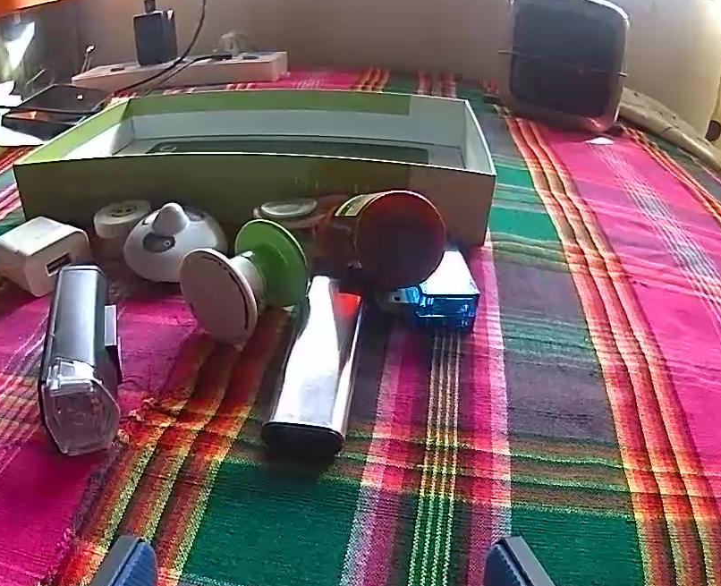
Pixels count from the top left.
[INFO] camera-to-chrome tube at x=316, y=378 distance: 6 inches
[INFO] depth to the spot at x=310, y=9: 26 inches
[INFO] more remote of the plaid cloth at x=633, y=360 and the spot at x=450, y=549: the plaid cloth at x=633, y=360
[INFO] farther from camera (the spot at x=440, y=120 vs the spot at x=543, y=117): the spot at x=543, y=117
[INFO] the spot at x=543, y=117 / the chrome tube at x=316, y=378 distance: 17 inches
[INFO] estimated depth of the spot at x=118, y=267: 9 inches
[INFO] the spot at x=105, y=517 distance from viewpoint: 5 inches
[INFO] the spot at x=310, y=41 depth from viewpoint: 27 inches
